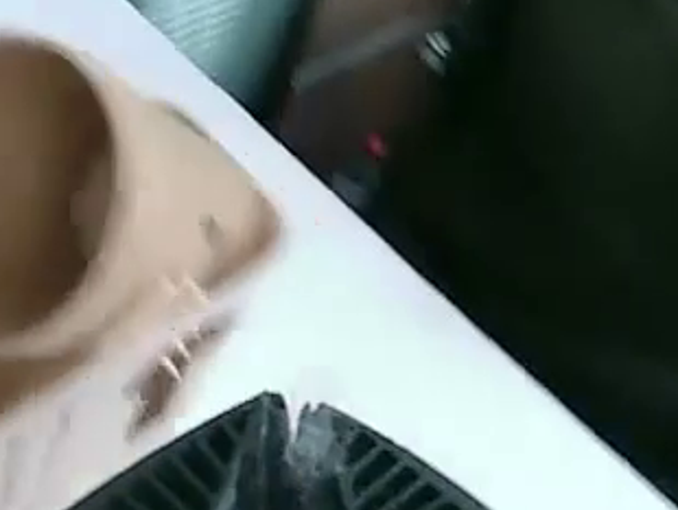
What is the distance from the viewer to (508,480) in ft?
1.546

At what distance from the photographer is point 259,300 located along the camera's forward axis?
1.588 ft

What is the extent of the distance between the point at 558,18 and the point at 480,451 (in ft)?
1.033

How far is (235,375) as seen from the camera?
0.454 m

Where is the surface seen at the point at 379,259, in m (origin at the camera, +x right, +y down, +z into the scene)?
(0.022, 0.002, 0.526)

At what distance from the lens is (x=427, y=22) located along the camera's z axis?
1432 millimetres

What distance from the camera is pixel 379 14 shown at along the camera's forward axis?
1.351 meters

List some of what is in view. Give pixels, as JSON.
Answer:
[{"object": "black mesh chair", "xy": [665, 219]}]

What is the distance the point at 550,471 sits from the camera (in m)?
0.482

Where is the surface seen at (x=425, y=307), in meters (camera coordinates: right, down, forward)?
(0.045, 0.028, 0.517)

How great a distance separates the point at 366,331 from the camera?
49.4cm

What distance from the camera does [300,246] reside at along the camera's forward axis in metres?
0.513
